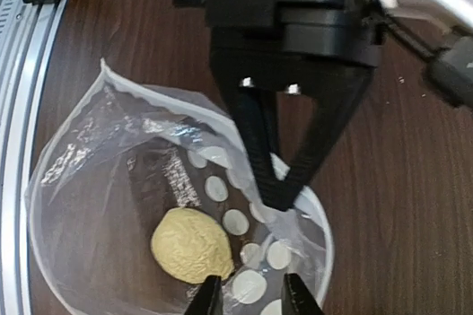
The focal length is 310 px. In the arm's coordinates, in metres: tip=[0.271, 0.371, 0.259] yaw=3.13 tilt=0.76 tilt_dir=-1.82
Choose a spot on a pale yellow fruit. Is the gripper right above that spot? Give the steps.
Pale yellow fruit: pixel (190, 244)
Where the gripper would land: (210, 249)
Gap right in the picture ≈ -0.017 m
Gap up in the picture ≈ 0.004 m
Picture right, in the arm's axes = (cos(yaw), sin(yaw)) = (cos(3.13), sin(3.13)) = (-1.000, 0.012)
Picture up, in the arm's axes = (-sin(yaw), cos(yaw)) = (-0.012, -1.000)
Move = gap right · picture right + gap up · picture up = -0.017 · (-1.000, 0.012) + 0.004 · (-0.012, -1.000) = (0.017, -0.004) m
New position = tip + move = (0.271, 0.371) + (0.017, -0.004) = (0.288, 0.367) m
Length of the move = √(0.017² + (-0.004)²) = 0.017 m
Lined up (within 0.02 m)? 0.017 < 0.02, so yes
